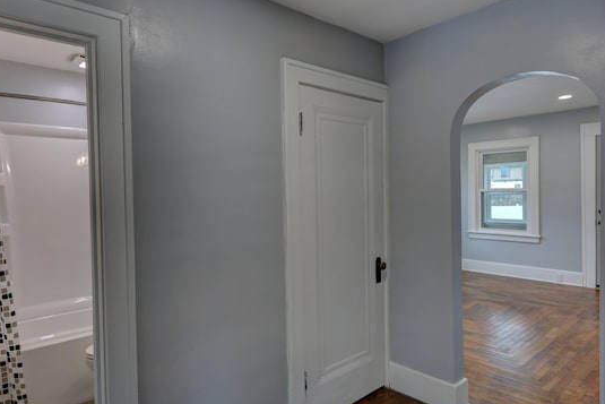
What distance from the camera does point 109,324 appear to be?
148cm

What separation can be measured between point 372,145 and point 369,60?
56 centimetres

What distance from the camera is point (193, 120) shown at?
5.66 ft

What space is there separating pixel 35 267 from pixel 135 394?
2.07m

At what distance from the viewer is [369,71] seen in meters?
2.50

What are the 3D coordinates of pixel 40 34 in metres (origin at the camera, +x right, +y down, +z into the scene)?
(-0.94, -0.60, 1.39)

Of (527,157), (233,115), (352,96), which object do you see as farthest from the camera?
(527,157)

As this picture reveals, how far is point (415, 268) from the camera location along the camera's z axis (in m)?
2.47

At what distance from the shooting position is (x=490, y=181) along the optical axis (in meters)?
5.98

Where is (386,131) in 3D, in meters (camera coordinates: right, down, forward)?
(0.57, -0.48, 2.57)

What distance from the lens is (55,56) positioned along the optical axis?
276cm

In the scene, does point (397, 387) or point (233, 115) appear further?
point (397, 387)

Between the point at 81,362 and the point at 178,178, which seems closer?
the point at 178,178

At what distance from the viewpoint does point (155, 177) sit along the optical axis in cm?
162

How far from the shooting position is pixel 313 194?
2.19m

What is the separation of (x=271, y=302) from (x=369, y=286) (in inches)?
31.0

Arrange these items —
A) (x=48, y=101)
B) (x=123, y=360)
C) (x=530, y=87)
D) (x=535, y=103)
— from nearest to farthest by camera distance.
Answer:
(x=123, y=360)
(x=48, y=101)
(x=530, y=87)
(x=535, y=103)

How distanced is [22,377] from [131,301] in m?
1.44

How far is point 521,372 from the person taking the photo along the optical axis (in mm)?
2767

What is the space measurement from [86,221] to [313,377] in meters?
2.30

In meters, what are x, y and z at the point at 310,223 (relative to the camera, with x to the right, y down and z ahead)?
(0.05, 0.12, 2.18)

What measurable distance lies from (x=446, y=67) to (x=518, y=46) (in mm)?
405

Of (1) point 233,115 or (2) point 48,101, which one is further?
(2) point 48,101
